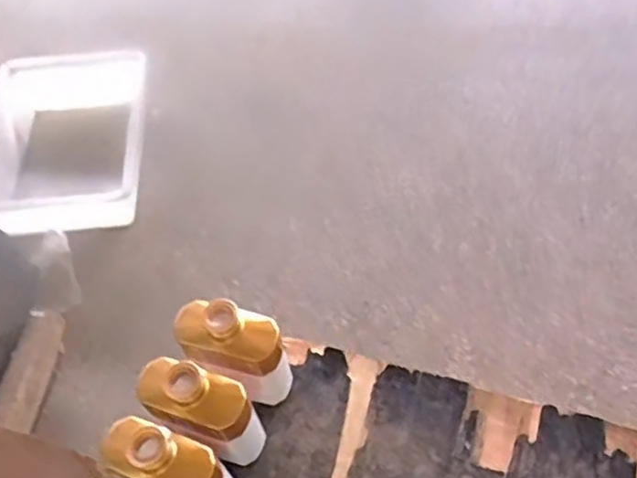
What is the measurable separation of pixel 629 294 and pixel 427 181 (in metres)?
0.53

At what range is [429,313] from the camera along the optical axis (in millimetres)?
1359

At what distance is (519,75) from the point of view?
174.2 centimetres

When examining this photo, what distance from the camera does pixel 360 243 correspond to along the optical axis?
4.877 ft

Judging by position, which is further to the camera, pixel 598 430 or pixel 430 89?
pixel 430 89

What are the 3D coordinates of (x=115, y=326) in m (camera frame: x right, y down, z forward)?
(-0.438, 0.190, 1.432)

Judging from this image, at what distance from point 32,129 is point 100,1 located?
0.73 m

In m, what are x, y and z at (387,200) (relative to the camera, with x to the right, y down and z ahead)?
(0.166, -0.093, 1.559)

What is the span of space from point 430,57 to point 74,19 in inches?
50.04

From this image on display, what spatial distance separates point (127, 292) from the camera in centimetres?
145.4

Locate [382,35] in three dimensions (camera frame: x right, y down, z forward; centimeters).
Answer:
(19.5, -61.7, 196.5)

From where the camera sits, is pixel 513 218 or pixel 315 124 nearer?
pixel 513 218

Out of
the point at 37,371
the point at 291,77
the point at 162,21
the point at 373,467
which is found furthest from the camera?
the point at 162,21

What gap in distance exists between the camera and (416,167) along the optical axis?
161.1 cm

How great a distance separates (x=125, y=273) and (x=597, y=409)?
3.368ft

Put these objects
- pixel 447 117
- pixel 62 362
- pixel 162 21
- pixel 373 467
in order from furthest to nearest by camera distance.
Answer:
pixel 162 21 → pixel 447 117 → pixel 62 362 → pixel 373 467

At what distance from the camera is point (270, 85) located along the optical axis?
1.83 m

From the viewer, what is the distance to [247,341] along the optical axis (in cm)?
69.2

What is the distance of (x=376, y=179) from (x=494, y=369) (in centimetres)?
55.3

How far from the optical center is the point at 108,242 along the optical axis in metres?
1.47

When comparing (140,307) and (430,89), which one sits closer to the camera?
(140,307)

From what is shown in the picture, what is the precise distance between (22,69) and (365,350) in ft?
4.02

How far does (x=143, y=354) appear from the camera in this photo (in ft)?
4.65
